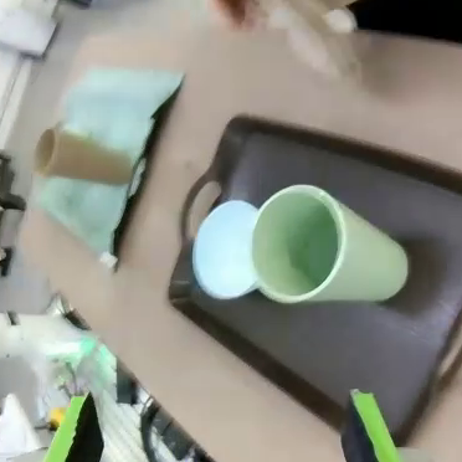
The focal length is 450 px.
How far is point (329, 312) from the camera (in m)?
0.479
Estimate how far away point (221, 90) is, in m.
0.640
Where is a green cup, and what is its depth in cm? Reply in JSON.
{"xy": [318, 252], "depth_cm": 41.1}
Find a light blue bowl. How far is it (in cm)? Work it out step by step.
Pixel: (222, 246)
Opposite edges: (224, 298), (225, 203)
Size in pixels = √((225 - 224)² + (298 - 203)²) = 95 px
Real size ≈ 11.3 cm
Depth = focal length × real size / size in pixels = 450 × 11.3 / 95 = 53.5 cm
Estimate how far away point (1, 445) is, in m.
1.309
